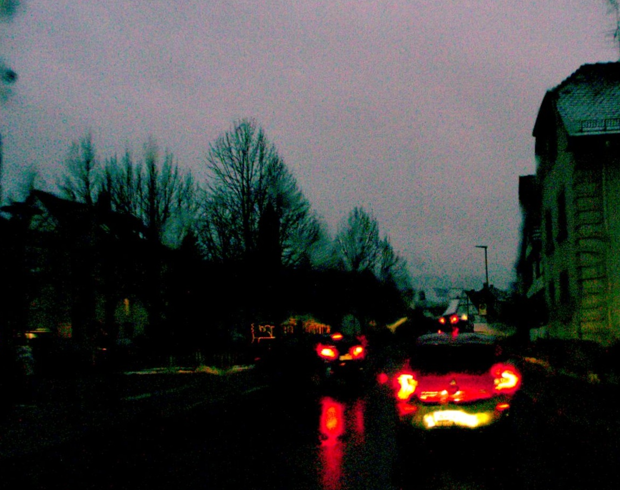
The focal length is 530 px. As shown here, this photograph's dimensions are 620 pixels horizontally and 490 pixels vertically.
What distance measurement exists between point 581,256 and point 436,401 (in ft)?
31.2

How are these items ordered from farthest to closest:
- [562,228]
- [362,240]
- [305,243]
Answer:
[362,240] > [305,243] > [562,228]

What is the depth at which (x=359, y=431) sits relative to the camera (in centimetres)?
759

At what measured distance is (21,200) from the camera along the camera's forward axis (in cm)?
1189

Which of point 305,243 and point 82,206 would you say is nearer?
point 82,206

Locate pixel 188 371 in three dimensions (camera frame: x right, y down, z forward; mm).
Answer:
(-4388, 4675, 20698)

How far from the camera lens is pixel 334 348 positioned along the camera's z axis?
46.3 feet

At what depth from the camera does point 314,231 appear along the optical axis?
2757cm

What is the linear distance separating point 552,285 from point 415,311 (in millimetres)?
50933

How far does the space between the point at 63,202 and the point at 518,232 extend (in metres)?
22.8

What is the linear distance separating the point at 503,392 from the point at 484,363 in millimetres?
422

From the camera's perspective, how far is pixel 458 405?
5.98 metres

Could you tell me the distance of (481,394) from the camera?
5950 mm

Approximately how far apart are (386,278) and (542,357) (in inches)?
1205

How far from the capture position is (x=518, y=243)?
28.4 meters

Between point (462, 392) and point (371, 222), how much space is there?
41374mm

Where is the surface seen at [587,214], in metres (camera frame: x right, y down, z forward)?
(7.52, -0.94, 13.45)

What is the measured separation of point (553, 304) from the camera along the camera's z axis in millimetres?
18447

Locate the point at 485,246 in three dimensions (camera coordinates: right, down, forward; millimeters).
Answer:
(2100, -10, 6141)

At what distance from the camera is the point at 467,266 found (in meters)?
6.25

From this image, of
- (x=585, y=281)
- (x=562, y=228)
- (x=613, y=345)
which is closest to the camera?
(x=613, y=345)

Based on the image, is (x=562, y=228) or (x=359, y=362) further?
(x=562, y=228)

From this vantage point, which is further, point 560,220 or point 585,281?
point 560,220
